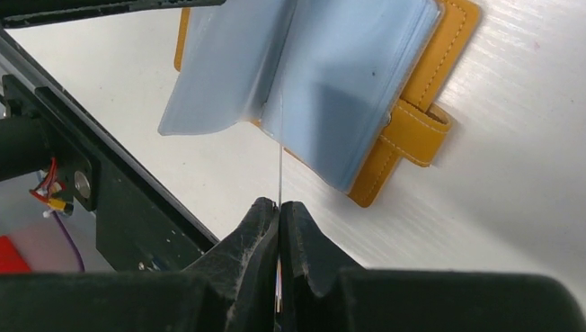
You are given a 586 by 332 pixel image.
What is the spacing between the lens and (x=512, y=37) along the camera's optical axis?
0.474 ft

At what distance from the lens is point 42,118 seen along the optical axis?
405 mm

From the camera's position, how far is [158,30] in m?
0.264

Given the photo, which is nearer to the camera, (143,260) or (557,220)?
(557,220)

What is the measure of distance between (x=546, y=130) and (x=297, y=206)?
10.0 cm

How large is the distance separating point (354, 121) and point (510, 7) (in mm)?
75

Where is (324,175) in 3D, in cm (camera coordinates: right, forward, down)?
(1.7, 20.3, 0.5)

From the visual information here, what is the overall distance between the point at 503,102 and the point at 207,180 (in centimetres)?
19.7

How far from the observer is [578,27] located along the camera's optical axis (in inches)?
5.22

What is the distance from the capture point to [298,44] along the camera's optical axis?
0.190 m

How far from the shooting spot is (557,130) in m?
0.145

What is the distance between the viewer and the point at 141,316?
3.2 cm

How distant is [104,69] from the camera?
1.054 feet

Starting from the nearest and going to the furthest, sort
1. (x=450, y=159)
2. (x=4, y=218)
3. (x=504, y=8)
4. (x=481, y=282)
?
(x=481, y=282) → (x=504, y=8) → (x=450, y=159) → (x=4, y=218)

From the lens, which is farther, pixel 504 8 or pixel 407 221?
pixel 407 221

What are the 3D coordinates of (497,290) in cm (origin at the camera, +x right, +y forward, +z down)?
(1.8, 3.3, 1.1)

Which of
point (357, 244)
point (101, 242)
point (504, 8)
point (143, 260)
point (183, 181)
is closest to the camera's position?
point (504, 8)

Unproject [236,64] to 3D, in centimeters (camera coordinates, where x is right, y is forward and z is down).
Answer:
(-2.8, 18.9, -5.0)

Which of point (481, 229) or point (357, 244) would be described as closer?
point (481, 229)

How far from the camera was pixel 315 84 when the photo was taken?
7.52 inches

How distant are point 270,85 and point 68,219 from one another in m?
0.387

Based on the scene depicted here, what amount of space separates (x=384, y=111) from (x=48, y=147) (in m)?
0.380

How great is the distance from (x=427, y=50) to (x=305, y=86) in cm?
6.1
